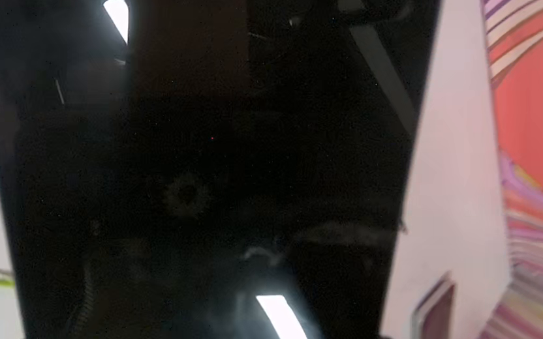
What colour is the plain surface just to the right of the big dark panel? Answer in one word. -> White
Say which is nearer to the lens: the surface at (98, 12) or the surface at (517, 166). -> surface at (98, 12)
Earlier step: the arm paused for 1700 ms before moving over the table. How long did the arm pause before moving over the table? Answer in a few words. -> 1700 ms
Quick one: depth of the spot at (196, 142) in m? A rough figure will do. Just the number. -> 0.07
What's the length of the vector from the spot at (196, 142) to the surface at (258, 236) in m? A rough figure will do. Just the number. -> 0.02
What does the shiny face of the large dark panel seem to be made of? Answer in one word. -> Glass
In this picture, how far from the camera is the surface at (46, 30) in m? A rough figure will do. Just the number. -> 0.06
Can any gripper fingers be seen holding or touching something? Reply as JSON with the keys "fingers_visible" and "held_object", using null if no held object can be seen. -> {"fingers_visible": false, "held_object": null}
